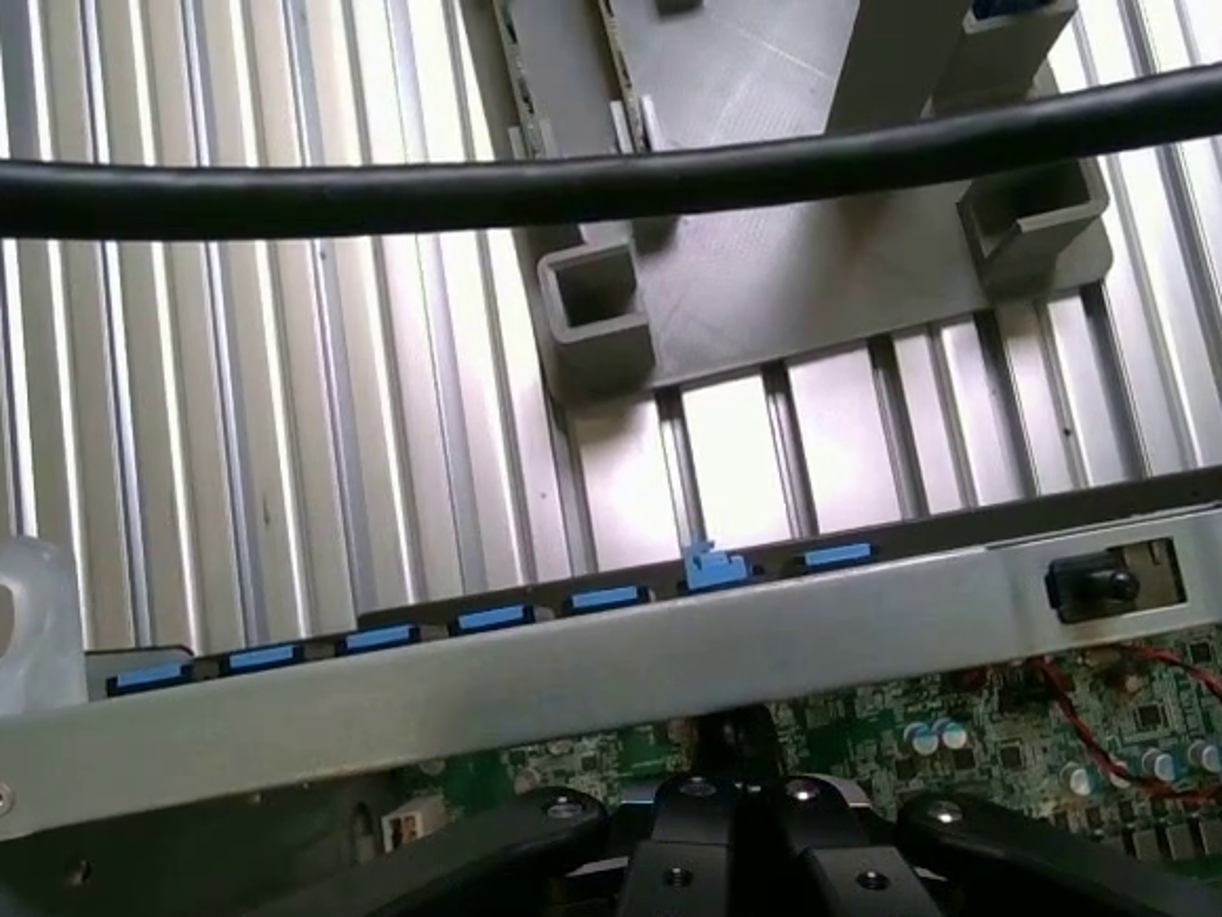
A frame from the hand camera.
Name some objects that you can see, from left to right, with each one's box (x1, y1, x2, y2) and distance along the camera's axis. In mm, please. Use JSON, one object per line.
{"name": "blue plastic clip", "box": [107, 662, 190, 696], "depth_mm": 139}
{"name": "blue plastic clip", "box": [228, 645, 299, 675], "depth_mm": 139}
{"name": "blue plastic clip", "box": [343, 624, 419, 653], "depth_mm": 139}
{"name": "blue plastic clip", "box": [453, 605, 535, 635], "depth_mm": 139}
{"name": "gray plastic bracket", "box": [537, 240, 655, 396], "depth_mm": 259}
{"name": "blue plastic clip", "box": [567, 586, 649, 613], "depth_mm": 137}
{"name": "blue plastic clip", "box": [685, 542, 752, 592], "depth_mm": 146}
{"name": "blue plastic clip", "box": [803, 542, 874, 569], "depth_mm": 136}
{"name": "gray plastic bracket", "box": [931, 0, 1077, 114], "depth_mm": 279}
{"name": "gray plastic bracket", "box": [959, 160, 1108, 297], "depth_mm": 260}
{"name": "black latch", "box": [1045, 550, 1142, 624], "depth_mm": 113}

